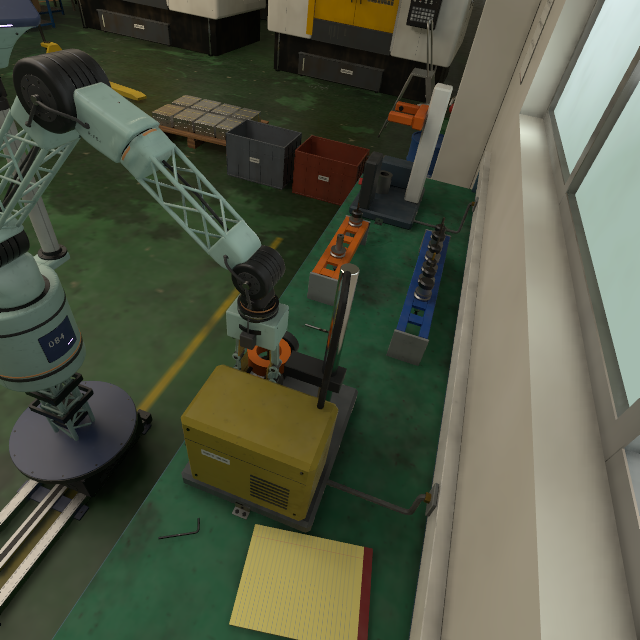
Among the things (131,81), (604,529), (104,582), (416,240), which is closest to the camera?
(604,529)

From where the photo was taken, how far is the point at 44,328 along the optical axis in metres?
1.324

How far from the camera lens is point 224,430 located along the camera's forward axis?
2.906 feet

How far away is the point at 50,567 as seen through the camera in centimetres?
167.0

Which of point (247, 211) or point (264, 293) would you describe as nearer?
point (264, 293)

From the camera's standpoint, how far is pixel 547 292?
894 mm

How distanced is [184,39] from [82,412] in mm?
7950

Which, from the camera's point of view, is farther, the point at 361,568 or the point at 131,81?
the point at 131,81

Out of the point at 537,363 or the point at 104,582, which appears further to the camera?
the point at 104,582

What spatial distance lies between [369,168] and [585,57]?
0.916 metres

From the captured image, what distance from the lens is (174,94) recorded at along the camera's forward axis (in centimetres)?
581.9

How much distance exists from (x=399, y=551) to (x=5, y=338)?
126.8 centimetres

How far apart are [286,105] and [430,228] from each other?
4687 millimetres

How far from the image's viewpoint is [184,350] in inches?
100.33

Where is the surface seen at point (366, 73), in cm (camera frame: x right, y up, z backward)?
(74.9, 396.8, -683.0)

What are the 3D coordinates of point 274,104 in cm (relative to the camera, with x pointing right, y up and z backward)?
(-64.3, 304.4, -599.3)

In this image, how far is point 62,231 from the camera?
3269mm

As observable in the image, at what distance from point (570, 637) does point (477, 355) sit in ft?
2.514

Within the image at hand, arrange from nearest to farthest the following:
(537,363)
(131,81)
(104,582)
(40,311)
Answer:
(537,363) < (104,582) < (40,311) < (131,81)

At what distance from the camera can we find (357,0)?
6269 millimetres

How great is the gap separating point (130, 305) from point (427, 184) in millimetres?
2051

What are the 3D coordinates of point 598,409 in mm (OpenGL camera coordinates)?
(437, -141, -666)

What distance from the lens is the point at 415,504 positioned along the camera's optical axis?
3.212 ft
